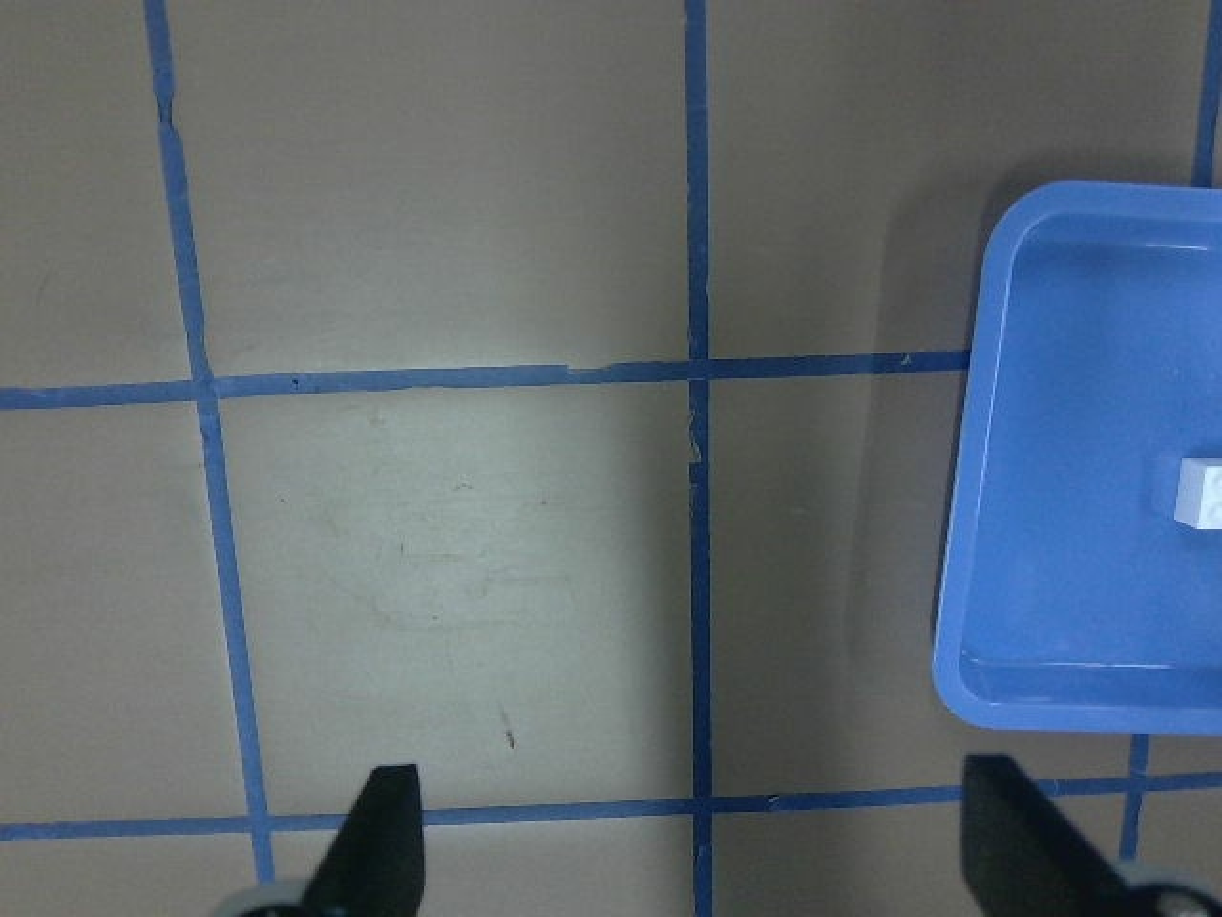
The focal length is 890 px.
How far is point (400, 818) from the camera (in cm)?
13.2
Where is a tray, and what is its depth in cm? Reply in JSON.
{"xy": [1012, 575], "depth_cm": 46.0}
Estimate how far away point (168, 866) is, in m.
0.490
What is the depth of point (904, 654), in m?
0.471
